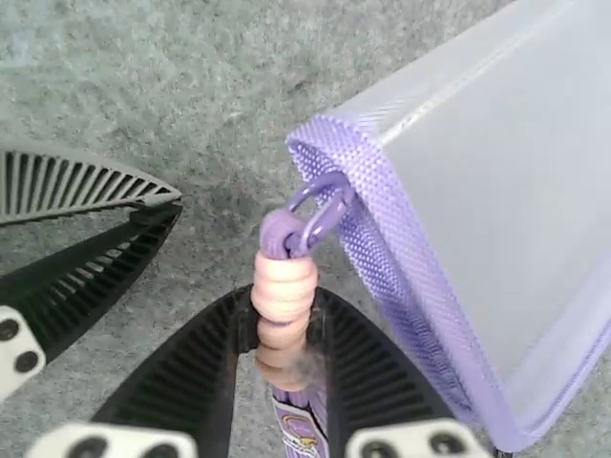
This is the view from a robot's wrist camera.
Operator: In this picture, how far from the camera is the spot at pixel x=297, y=98? Use cm. Number only.
Robot: 19.7
Operator: In this picture, how far from the camera is the spot at pixel x=83, y=23? Use cm. Number only.
Robot: 17.8
Operator: In this picture, how far from the camera is the spot at pixel x=95, y=325? Use cm. Number only.
Robot: 21.0
Operator: In this picture, how far from the camera is the spot at pixel x=115, y=272? Use cm. Number only.
Robot: 14.2
Operator: In this picture, how far from the camera is the spot at pixel x=47, y=71? Use cm. Number only.
Robot: 18.0
Operator: In this picture, how far from the camera is the spot at pixel x=324, y=330? Use cm. Number only.
Robot: 11.3
Operator: From the camera's point of view, is the spot at pixel x=271, y=428 more than 50 centimeters away? (yes/no)
Robot: no
Operator: The spot at pixel x=324, y=330 from the spot at pixel x=47, y=71, distance? Use cm. Number only.
Robot: 16.2
